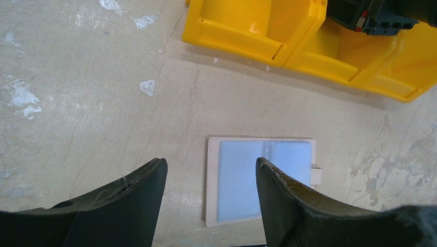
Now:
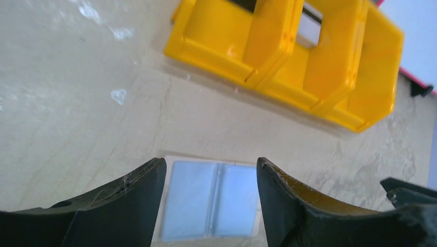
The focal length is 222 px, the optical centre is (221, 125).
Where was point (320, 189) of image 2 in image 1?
[368, 168]
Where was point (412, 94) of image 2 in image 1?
out of view
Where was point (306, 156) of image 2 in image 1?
[350, 134]
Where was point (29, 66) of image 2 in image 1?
[61, 66]
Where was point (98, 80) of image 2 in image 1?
[125, 72]
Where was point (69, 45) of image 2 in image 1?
[95, 39]
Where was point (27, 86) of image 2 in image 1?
[61, 86]
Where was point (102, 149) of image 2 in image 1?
[137, 142]
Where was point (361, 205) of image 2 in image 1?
[416, 184]
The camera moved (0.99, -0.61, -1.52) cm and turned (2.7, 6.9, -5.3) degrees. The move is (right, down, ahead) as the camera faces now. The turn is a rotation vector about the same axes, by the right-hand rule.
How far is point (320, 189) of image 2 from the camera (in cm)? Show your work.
In image 1: (368, 168)
Lens distortion: small
Without the rotation = (368, 168) rotated by (-2.7, -6.9, 5.3) degrees = (329, 187)
Disparity in x = 329 - 320 = 9 px, too small to triangulate
Depth by eye: about 39.1 cm
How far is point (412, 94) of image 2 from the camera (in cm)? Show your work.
In image 1: out of view, so can't triangulate
Depth by eye: about 53.2 cm
